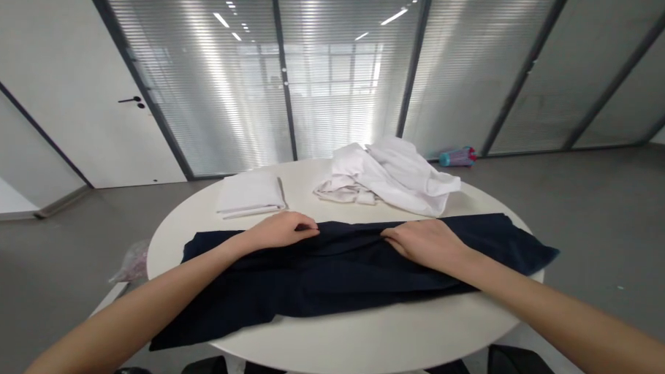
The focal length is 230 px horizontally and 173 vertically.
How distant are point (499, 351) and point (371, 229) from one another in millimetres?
353

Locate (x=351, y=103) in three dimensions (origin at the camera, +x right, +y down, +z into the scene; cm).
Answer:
(53.1, -317.7, 695.4)

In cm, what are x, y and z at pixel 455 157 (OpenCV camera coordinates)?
(128.6, -40.6, 257.9)

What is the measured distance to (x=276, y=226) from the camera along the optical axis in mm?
338

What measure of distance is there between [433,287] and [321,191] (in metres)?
0.371

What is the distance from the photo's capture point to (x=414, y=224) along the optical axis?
1.068 feet

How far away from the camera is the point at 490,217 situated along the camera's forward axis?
49.8 centimetres

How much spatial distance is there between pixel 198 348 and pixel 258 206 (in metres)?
0.349

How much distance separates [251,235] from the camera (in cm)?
32.0

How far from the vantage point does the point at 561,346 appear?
0.248 meters

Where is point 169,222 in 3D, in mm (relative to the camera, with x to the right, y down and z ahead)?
(-371, 108, 494)

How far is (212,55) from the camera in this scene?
318.6cm

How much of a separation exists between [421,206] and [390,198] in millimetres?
69

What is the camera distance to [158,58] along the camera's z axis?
1.688 meters

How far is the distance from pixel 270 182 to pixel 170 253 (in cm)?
32.8

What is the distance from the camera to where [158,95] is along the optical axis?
185.3 centimetres

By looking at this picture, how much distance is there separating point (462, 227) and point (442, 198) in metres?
0.095

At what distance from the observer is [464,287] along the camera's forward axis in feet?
1.019
